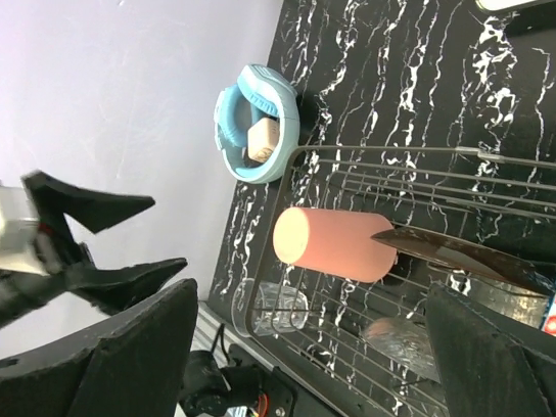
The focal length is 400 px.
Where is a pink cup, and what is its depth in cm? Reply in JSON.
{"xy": [324, 240], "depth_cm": 41.1}
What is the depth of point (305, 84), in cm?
71.4
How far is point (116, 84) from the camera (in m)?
0.724
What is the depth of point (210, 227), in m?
0.898
